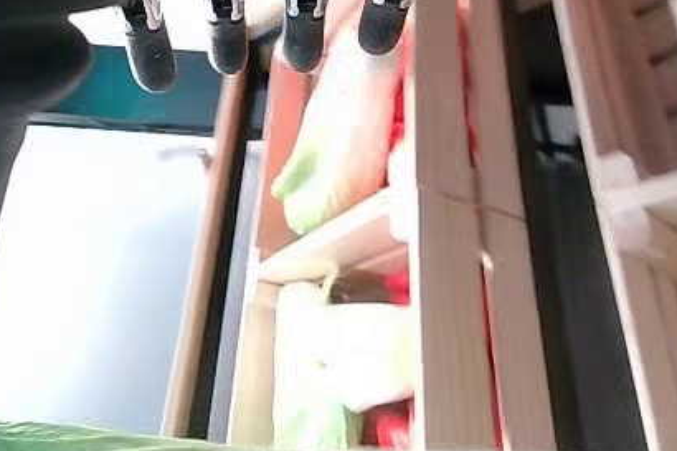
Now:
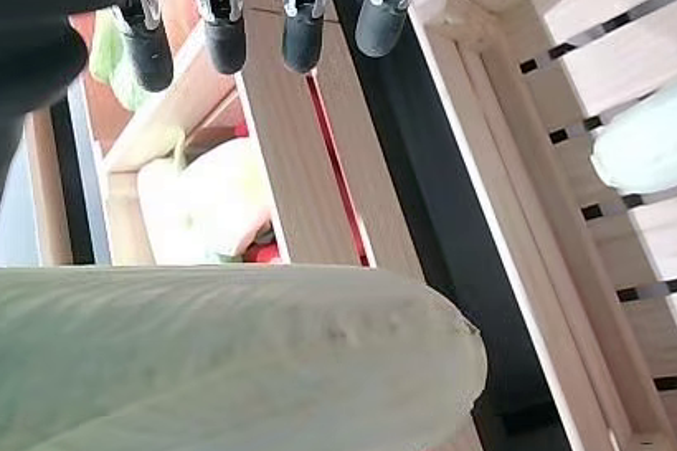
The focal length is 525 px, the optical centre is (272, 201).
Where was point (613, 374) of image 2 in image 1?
out of view
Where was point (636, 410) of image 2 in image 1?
out of view
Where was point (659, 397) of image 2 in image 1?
out of view
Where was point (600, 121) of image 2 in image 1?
out of view
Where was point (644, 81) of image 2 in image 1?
out of view
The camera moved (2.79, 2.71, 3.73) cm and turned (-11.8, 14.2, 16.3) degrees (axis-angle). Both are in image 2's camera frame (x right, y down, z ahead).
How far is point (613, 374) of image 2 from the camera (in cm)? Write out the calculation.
In image 1: out of view, so can't triangulate
Estimated depth ~ 46.5 cm
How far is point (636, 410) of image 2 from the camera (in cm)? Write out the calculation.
In image 1: out of view, so can't triangulate
Estimated depth ~ 45.4 cm
